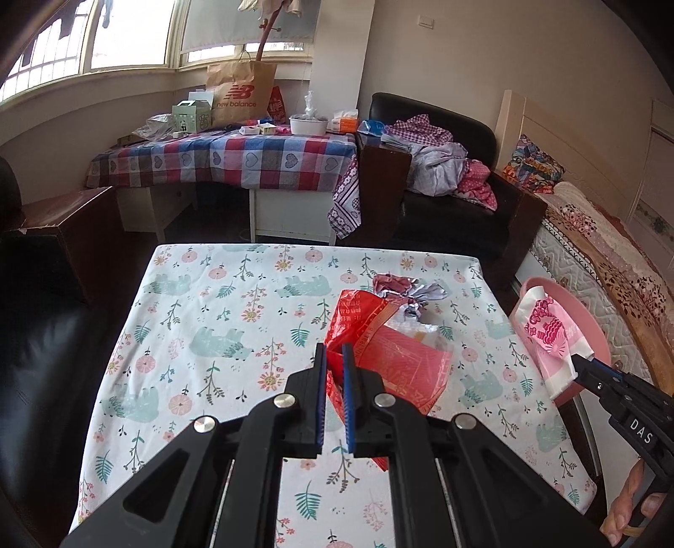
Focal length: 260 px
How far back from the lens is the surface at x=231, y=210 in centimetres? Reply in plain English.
I'd estimate 144.1 centimetres.
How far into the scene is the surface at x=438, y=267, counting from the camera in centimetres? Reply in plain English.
The depth is 38.8 centimetres.
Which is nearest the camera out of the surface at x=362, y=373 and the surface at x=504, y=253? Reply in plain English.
The surface at x=362, y=373 is nearer.
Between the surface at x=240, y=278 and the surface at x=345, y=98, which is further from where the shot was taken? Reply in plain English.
The surface at x=345, y=98 sits farther back.
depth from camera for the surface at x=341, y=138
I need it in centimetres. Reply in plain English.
98.4 centimetres or so.
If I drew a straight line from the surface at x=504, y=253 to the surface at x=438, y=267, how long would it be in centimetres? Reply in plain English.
That's roughly 93.1 centimetres.
